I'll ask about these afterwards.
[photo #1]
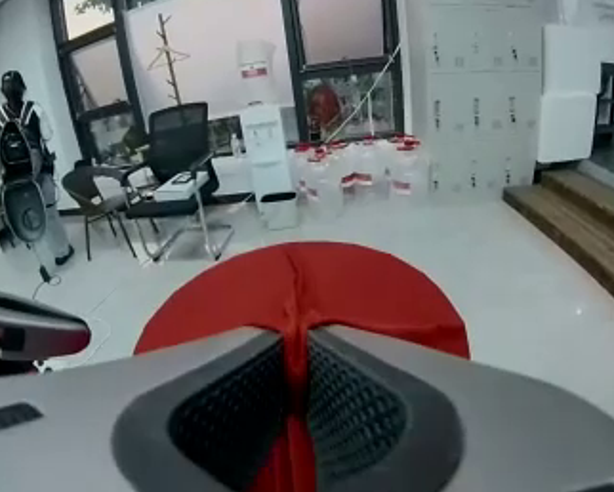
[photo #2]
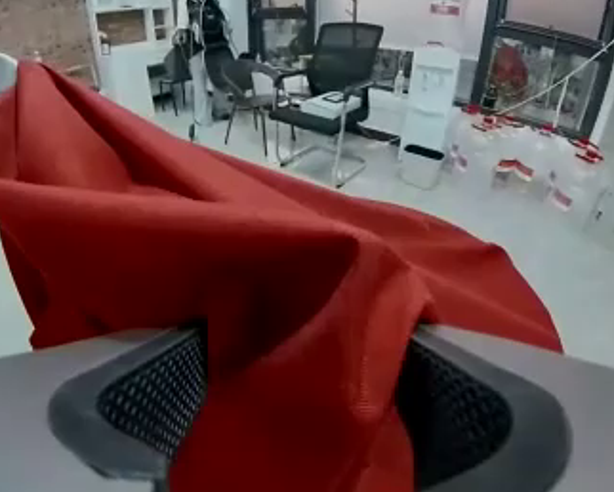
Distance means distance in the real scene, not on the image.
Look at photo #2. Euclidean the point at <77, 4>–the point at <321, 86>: 3.07 meters
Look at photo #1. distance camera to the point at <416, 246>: 1.66 meters
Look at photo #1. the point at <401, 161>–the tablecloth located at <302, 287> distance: 1.63 meters
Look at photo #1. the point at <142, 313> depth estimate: 1.44 meters
